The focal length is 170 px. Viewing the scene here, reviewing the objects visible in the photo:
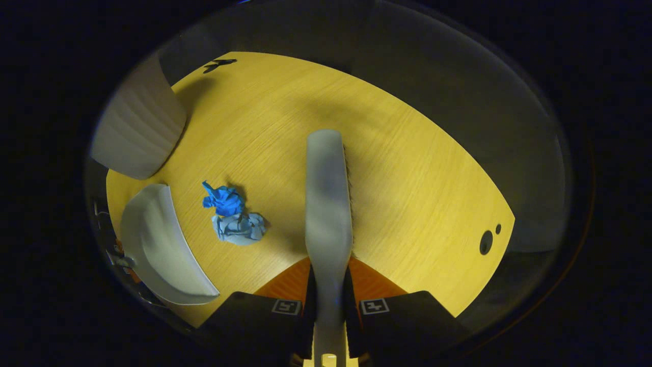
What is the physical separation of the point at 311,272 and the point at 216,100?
38.9cm

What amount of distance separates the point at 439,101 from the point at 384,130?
0.451ft

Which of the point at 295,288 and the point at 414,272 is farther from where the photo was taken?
the point at 414,272

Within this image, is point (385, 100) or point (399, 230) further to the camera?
point (385, 100)

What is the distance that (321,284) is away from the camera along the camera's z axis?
0.325 feet

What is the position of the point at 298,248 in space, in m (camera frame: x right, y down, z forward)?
(-0.034, 0.083, 0.180)

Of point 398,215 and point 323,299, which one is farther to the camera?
point 398,215

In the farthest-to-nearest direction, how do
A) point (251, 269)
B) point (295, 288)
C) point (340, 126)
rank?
point (340, 126) > point (251, 269) > point (295, 288)

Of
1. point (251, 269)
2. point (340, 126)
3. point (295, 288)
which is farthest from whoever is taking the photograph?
point (340, 126)

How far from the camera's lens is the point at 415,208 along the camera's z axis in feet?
0.658

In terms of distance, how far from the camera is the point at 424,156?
228mm

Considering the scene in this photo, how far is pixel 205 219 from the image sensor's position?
0.179m

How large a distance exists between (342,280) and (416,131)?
0.282 meters

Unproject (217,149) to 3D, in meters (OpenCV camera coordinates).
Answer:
(-0.173, -0.069, 0.209)

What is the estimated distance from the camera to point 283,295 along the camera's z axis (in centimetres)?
7.7

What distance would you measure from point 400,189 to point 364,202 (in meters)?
0.058

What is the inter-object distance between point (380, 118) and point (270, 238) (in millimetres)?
267

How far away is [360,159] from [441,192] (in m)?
0.144

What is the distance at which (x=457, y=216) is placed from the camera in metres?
0.199

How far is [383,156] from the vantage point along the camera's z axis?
0.224 meters

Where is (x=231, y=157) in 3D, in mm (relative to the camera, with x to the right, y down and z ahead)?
(-141, -51, 207)

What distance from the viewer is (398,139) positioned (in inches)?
9.29

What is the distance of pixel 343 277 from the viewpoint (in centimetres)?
10.5
